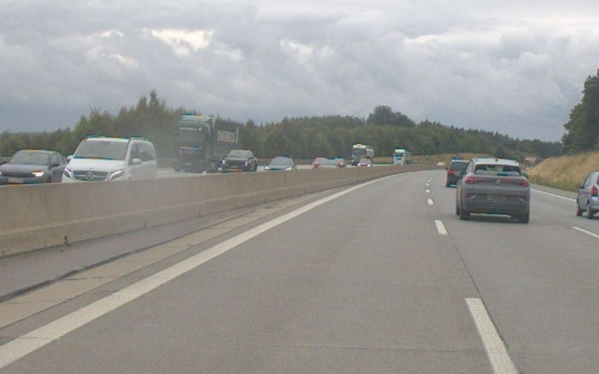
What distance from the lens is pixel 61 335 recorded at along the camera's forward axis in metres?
10.3

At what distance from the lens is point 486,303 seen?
13.2 metres

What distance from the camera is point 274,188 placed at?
42250 mm

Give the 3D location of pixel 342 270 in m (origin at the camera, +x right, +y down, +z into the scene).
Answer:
(0.59, 1.07, 16.55)

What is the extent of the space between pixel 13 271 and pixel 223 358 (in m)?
7.21

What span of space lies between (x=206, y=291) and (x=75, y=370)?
4951 millimetres

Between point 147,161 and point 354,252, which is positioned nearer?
point 354,252

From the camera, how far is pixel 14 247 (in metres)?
17.9

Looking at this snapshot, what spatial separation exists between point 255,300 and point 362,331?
246cm

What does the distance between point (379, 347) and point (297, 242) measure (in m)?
11.6

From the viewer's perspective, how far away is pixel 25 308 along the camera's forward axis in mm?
12352

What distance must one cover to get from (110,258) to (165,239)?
13.6 ft

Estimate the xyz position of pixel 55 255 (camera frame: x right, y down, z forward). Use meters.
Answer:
(-3.55, 0.95, 18.32)

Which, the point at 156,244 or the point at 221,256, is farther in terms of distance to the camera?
the point at 156,244

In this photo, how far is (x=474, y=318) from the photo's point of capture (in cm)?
1191

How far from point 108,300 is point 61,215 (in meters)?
7.69

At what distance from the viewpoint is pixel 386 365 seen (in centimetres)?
909

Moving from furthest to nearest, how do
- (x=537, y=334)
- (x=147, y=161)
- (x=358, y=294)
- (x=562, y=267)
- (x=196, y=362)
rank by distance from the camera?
(x=147, y=161) → (x=562, y=267) → (x=358, y=294) → (x=537, y=334) → (x=196, y=362)

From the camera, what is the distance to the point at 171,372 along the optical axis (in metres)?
8.69

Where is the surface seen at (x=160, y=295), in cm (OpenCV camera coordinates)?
(-146, 110, 1324)

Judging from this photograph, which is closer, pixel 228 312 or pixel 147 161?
pixel 228 312

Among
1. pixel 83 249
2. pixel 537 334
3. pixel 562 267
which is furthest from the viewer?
pixel 83 249

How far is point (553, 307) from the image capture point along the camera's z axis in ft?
42.1
